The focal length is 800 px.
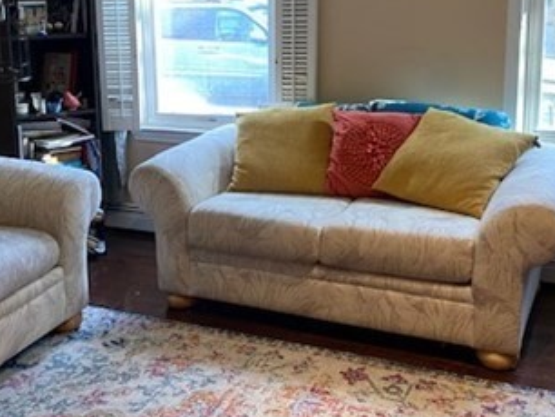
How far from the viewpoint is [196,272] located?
125 inches

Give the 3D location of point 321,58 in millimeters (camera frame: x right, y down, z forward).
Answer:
(210, -713, 3770)

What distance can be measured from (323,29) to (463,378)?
1750mm

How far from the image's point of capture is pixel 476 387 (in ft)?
8.85

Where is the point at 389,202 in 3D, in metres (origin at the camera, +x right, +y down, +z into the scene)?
(0.43, -0.03, 3.15)

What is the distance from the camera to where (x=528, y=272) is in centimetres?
284

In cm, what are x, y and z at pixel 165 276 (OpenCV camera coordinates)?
(-46, 28, 324)

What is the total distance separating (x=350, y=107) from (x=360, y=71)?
30 cm

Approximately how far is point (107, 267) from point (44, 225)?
92 centimetres

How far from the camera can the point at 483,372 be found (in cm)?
280

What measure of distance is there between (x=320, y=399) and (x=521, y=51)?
1.79 m

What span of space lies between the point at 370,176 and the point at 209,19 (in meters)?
1.36

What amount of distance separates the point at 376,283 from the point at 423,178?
458 mm

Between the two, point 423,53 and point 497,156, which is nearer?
point 497,156

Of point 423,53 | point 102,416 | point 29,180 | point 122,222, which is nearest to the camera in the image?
point 102,416

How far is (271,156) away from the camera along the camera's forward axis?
3347 millimetres

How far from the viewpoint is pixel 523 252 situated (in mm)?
2634

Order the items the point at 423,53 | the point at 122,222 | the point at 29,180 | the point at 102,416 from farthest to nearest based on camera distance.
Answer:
1. the point at 122,222
2. the point at 423,53
3. the point at 29,180
4. the point at 102,416

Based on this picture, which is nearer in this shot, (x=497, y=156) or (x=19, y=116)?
(x=497, y=156)

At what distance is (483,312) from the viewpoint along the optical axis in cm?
275

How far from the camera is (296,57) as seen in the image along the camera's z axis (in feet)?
12.3

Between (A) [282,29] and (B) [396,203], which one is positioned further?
(A) [282,29]

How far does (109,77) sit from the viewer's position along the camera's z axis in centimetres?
401
